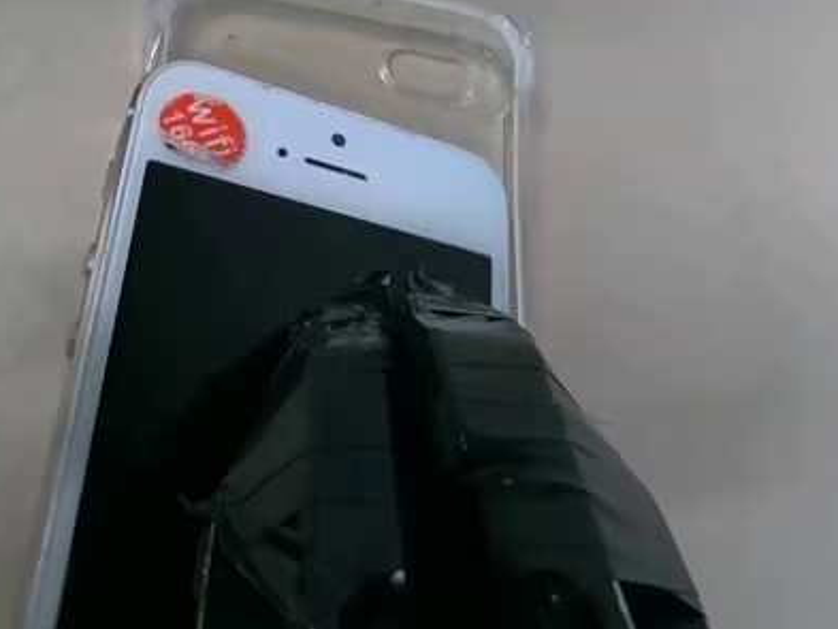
1. Considering only horizontal position, should the red sticker be moved right or left to be centred in the frame?
Right.
2. The location of the white smartphone at (259, 199): how do I move the red sticker at (201, 126) there, using the camera's left/right, up/down and forward/back? Use inches.
Right by 0.3 inches; down by 0.4 inches; back by 0.0 inches.
